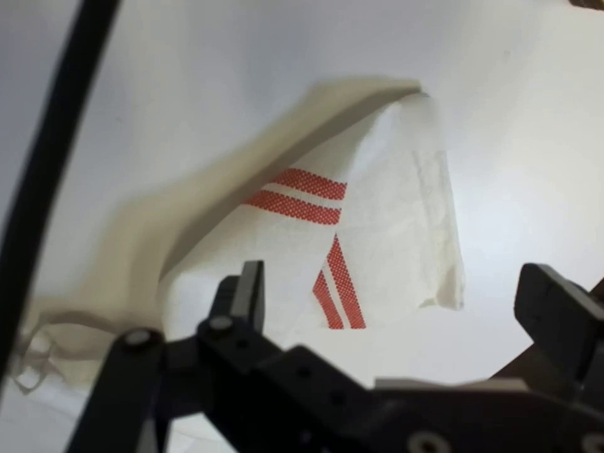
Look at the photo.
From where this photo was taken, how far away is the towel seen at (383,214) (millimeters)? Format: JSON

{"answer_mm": 267}

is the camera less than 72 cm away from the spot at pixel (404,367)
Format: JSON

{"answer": true}

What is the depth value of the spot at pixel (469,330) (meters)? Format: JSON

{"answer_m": 0.331}

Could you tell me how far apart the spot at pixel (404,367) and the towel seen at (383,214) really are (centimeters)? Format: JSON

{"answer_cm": 14.0}

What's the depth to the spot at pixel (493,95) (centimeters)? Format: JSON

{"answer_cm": 23.8}

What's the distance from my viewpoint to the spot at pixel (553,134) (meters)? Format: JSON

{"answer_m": 0.252}

